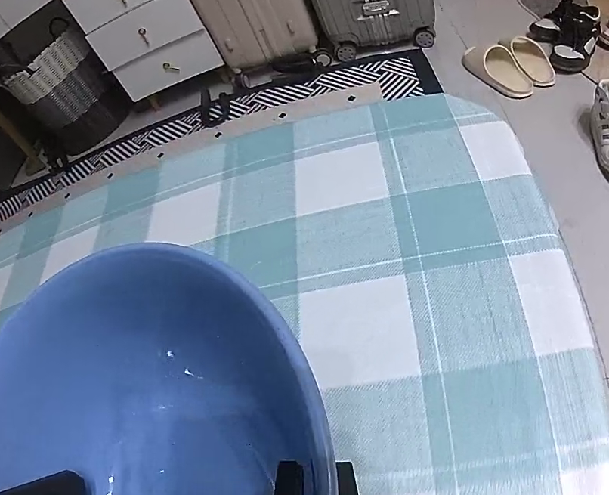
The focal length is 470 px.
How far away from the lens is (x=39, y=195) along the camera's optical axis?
153.5cm

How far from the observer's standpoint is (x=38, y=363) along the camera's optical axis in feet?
0.559

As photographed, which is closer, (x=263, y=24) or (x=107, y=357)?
(x=107, y=357)

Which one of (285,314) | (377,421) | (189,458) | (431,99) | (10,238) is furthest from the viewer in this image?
(10,238)

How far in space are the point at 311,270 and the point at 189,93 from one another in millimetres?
1392

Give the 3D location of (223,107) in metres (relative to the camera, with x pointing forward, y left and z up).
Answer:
(1.394, 0.247, 0.445)

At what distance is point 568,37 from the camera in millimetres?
1089

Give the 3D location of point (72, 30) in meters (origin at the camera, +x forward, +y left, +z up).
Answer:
(1.321, 0.764, 0.789)

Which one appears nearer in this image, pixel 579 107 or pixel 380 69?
pixel 579 107

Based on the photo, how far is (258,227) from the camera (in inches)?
15.27

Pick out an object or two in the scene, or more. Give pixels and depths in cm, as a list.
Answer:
- checked counter [441,264]: 31.3 cm

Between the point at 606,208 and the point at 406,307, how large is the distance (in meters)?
0.747

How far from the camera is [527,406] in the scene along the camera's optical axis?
0.778 feet

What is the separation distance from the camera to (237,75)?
1420mm

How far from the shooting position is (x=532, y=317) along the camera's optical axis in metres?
0.270

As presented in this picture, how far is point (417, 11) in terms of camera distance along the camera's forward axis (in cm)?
122.6

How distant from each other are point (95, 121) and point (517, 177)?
1.554m

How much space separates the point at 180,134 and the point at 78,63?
49.3 centimetres
